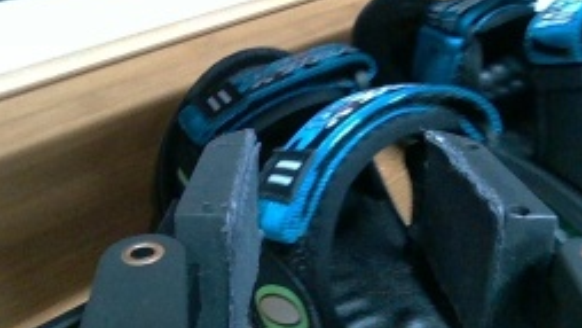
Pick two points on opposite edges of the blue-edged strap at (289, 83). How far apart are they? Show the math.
Actual span ≈ 6.3 cm
Edges: (180, 123), (367, 55)
Span in pixels = √((367 − 180)² + (123 − 55)²) = 199 px
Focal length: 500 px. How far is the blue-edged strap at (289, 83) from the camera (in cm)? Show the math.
Depth = focal length × actual span ÷ span in pixels = 500 × 6.3 ÷ 199 = 15.8 cm
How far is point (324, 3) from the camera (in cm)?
36.4
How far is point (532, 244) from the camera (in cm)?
7.2
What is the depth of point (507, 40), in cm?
20.1
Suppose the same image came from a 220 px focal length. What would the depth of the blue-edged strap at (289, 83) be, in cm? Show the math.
Depth = focal length × actual span ÷ span in pixels = 220 × 6.3 ÷ 199 = 7.0 cm
